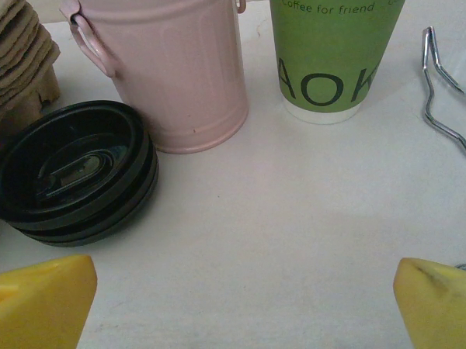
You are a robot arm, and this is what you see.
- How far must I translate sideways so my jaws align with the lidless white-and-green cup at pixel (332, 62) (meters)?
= right: 0.051
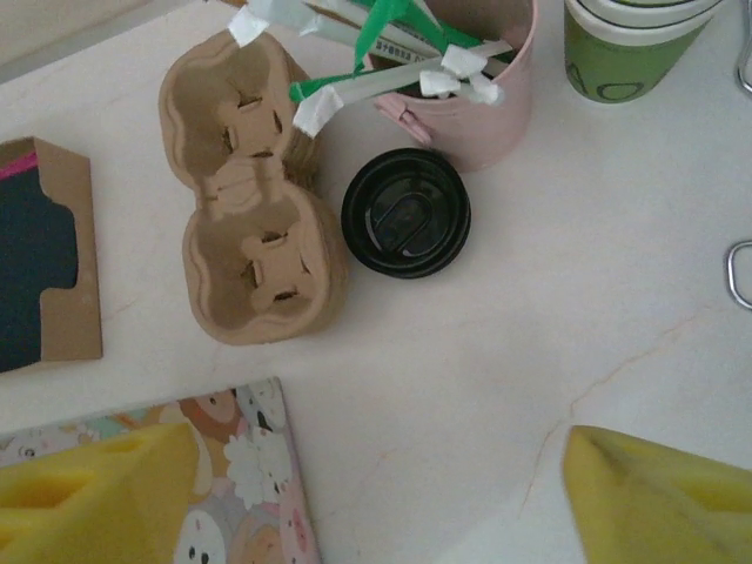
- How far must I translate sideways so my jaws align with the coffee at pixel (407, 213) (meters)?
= right: 0.020
